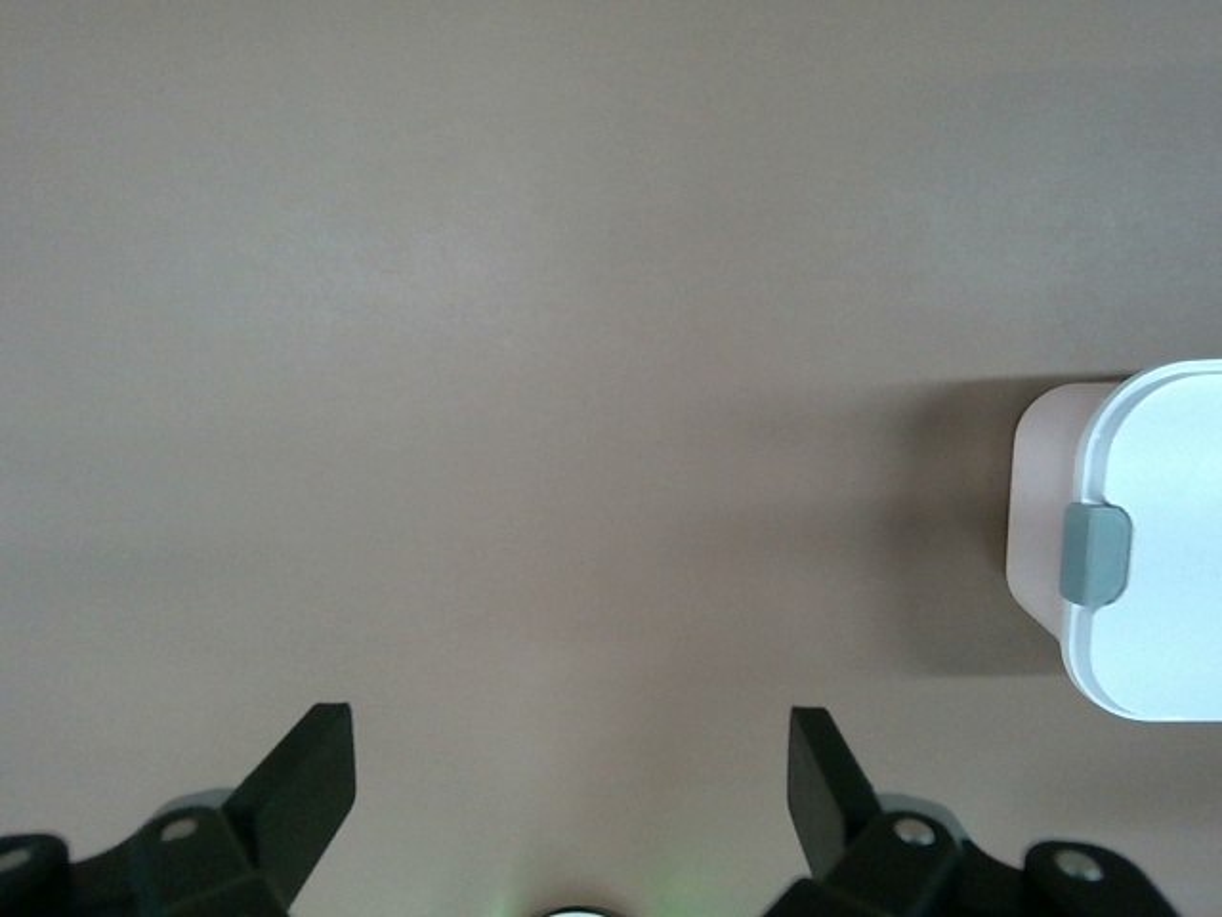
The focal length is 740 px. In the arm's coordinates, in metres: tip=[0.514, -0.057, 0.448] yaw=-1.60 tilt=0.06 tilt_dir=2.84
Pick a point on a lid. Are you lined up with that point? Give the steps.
Lid: at (1142, 524)
Going straight down, the gripper lands at: (614, 460)
Gap right in the picture: about 0.332 m
Gap up in the picture: about -0.023 m
Picture right, in the arm's axes = (cos(yaw), sin(yaw)) = (cos(-1.60), sin(-1.60)) = (-0.029, -1.000)
Picture up, in the arm's axes = (-sin(yaw), cos(yaw)) = (1.000, -0.029)
Move = gap right * picture right + gap up * picture up = 0.332 * (-0.029, -1.000) + (-0.023) * (1.000, -0.029) = (-0.033, -0.331) m
Target = tip + move = (0.514, -0.057) + (-0.033, -0.331) = (0.481, -0.388) m
Distance to move = sqrt((-0.033)^2 + (-0.331)^2) = 0.333 m
Lined up (within 0.02 m)? 0.333 >= 0.02, so no
